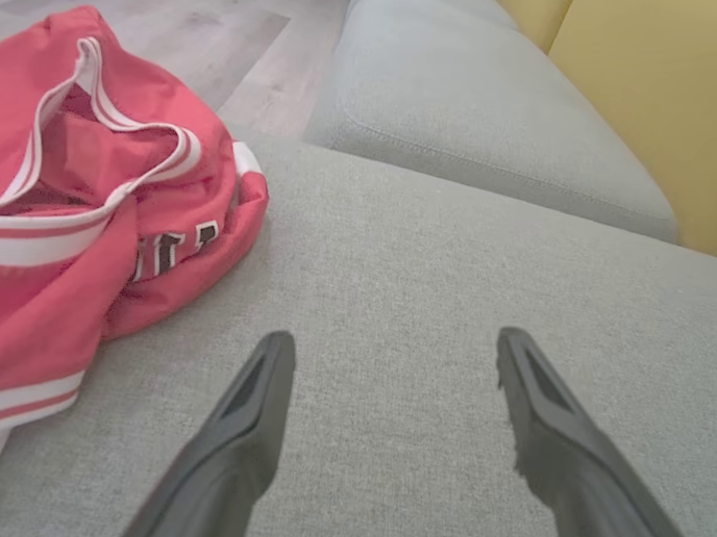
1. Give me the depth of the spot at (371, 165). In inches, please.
19.1 in
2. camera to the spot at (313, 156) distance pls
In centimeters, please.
46.4 cm
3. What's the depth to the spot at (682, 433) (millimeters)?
283 mm
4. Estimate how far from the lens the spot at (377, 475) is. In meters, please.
0.225 m
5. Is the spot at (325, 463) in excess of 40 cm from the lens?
no
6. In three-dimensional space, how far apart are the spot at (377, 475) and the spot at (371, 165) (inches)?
12.7 in
